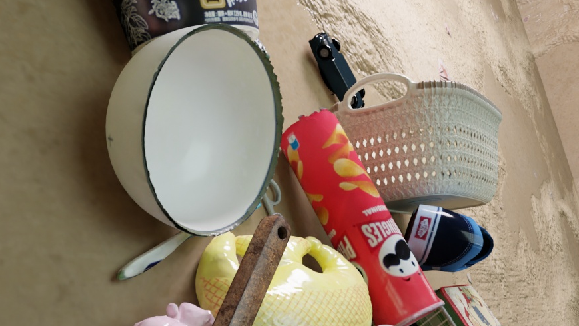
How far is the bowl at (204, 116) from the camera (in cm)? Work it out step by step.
Edge pixels: (199, 25), (199, 235)
Actual size ~ 15.8 cm
Size in pixels = 235 - 25 = 210 px
Focal length ~ 610 px
Distance from the camera = focal length * actual size / size in pixels = 610 * 15.8 / 210 = 45.9 cm
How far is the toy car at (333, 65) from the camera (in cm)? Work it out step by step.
Edge pixels: (317, 34), (357, 108)
Actual size ~ 11.0 cm
Size in pixels = sqrt((357 - 317)**2 + (108 - 34)**2) = 84 px
Distance from the camera = focal length * actual size / size in pixels = 610 * 11.0 / 84 = 79.9 cm
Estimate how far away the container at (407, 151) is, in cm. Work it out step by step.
Edge pixels: (333, 112), (501, 112)
Actual size ~ 21.4 cm
Size in pixels = 501 - 333 = 168 px
Distance from the camera = focal length * actual size / size in pixels = 610 * 21.4 / 168 = 77.7 cm
